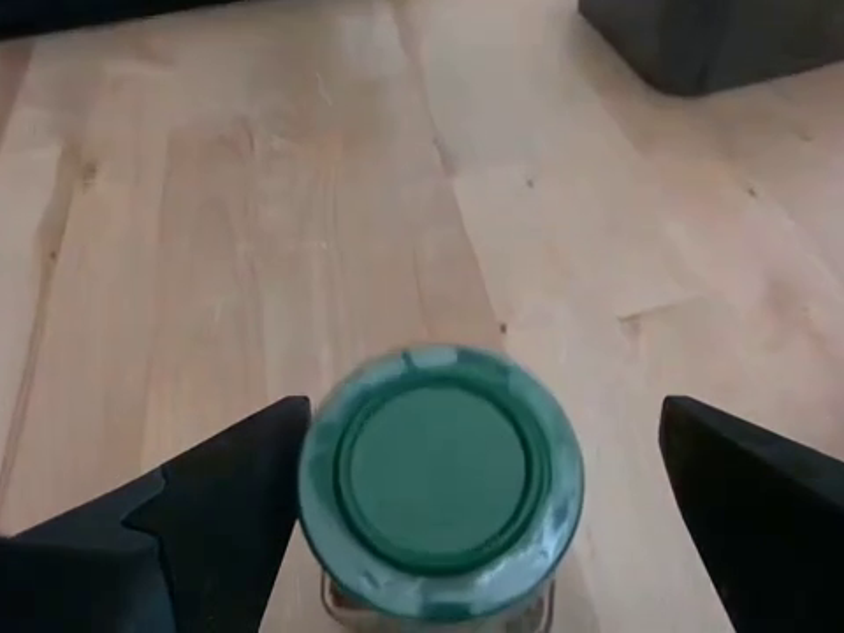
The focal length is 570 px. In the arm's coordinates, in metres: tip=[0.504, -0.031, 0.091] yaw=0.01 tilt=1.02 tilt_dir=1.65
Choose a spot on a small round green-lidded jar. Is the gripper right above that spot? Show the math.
Small round green-lidded jar: pixel (442, 475)
Where the gripper would land: (488, 413)
Error right in the image ≈ -0.008 m
Error up in the image ≈ -0.017 m
Image right, in the arm's axes = (cos(yaw), sin(yaw)) = (cos(0.01), sin(0.01)) = (1.000, 0.010)
Image up, in the arm's axes = (-sin(yaw), cos(yaw)) = (-0.010, 1.000)
Move = error right · image right + error up · image up = -0.008 · (1.000, 0.010) + (-0.017) · (-0.010, 1.000) = (-0.008, -0.017) m
New position = tip + move = (0.504, -0.031) + (-0.008, -0.017) = (0.496, -0.048) m
Length of the move = √((-0.008)² + (-0.017)²) = 0.019 m
Lined up (within 0.02 m)? 0.019 < 0.02, so yes
